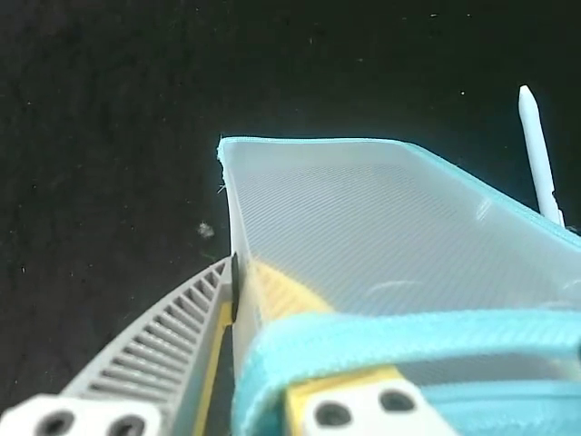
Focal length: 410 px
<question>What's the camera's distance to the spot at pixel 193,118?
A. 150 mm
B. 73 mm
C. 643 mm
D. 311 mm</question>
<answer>D. 311 mm</answer>
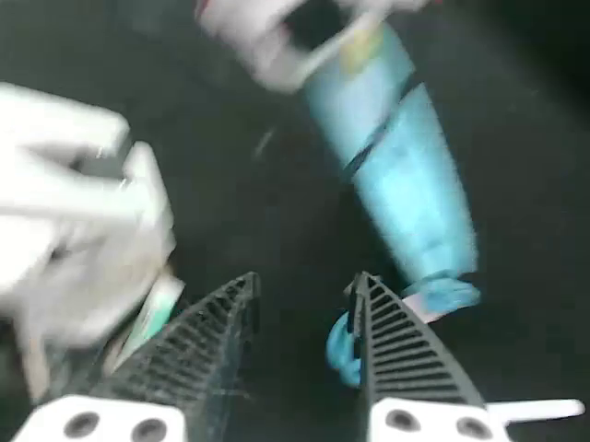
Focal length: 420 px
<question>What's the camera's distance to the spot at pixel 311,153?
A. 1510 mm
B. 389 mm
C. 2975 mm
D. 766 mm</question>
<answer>B. 389 mm</answer>
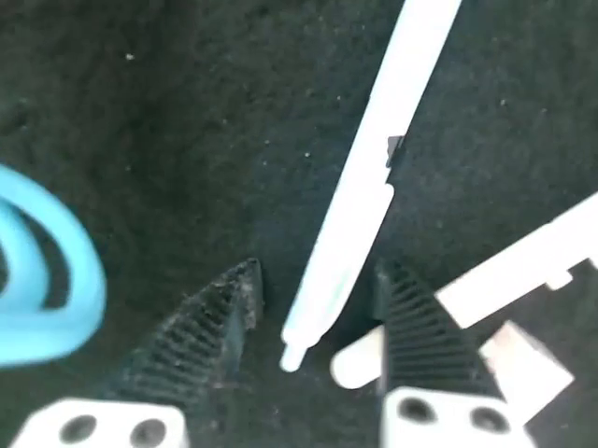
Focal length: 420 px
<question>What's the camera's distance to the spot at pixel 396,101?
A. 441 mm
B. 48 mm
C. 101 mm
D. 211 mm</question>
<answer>C. 101 mm</answer>
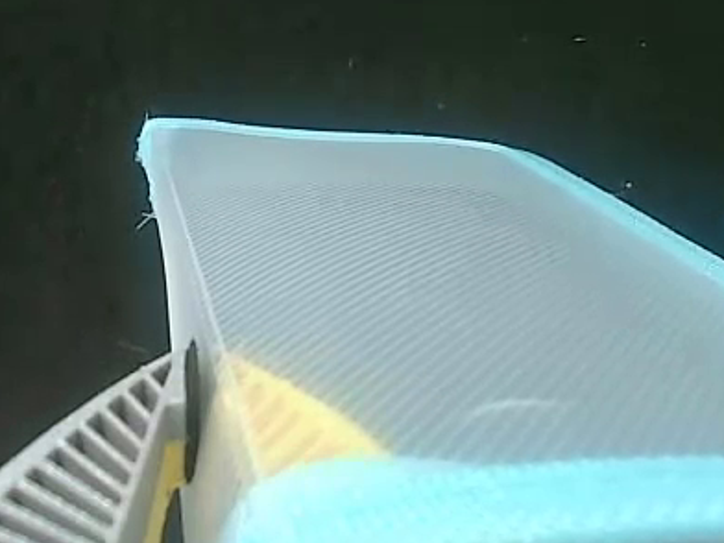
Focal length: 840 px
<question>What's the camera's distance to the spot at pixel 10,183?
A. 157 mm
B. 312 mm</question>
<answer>B. 312 mm</answer>
